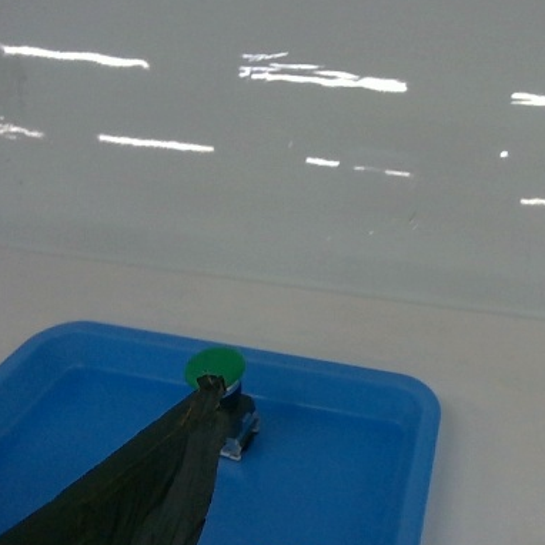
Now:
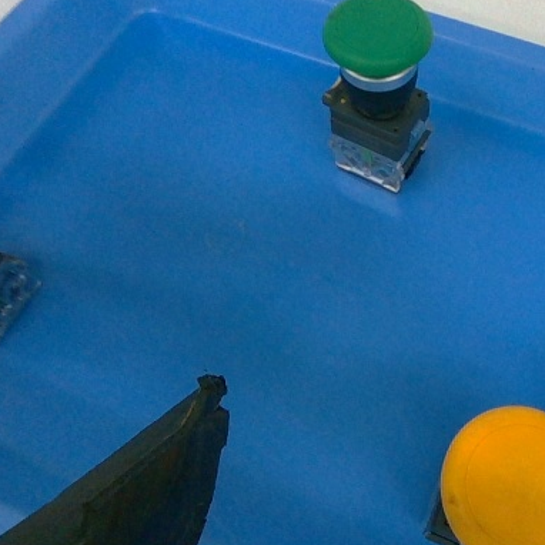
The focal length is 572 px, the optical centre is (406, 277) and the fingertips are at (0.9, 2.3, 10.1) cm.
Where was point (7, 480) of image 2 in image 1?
out of view
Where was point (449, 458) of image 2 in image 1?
out of view
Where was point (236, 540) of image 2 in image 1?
out of view
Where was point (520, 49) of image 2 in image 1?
[314, 364]
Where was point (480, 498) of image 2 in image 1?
out of view
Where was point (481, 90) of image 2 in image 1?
[297, 391]
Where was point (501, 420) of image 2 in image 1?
out of view
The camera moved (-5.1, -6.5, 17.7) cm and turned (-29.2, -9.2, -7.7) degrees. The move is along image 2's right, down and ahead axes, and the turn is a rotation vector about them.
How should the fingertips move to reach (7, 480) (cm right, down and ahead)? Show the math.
Same point in image 1: out of view, so can't triangulate
Depth ≈ 20.3 cm
Right of the camera ≈ -14.3 cm
Down from the camera ≈ 7.3 cm
Offset = (right, down, depth) - fingertips = (-14.3, 7.3, 20.3) - (0.9, 2.3, 10.1) = (-15.2, 5.0, 10.2) cm
Between the fingers? no
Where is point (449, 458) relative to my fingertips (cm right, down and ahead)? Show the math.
Same point in image 1: out of view, so can't triangulate
Depth ≈ 14.7 cm
Right of the camera = (x - centre x) * depth / focal length = (449 - 406) * 14.7 / 572 = 1.1 cm
Down from the camera = (y - centre y) * depth / focal length = (458 - 277) * 14.7 / 572 = 4.7 cm
Offset = (right, down, depth) - fingertips = (1.1, 4.7, 14.7) - (0.9, 2.3, 10.1) = (0.2, 2.4, 4.6) cm
Between the fingers? no
